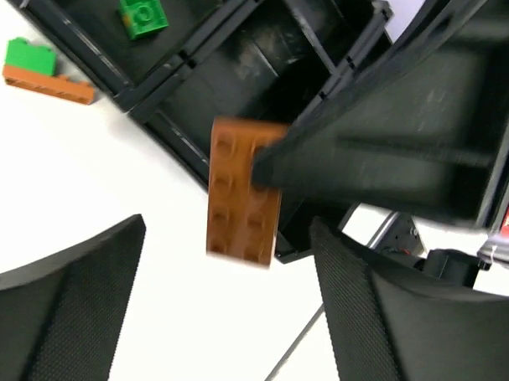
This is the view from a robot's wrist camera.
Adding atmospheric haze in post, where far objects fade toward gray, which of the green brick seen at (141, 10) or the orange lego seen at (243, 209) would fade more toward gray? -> The green brick
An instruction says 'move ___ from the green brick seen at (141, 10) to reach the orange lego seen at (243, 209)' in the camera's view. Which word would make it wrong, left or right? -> Left
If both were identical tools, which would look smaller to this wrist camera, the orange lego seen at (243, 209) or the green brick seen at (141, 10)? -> The green brick
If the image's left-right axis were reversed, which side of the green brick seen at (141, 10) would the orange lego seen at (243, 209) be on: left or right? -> Left
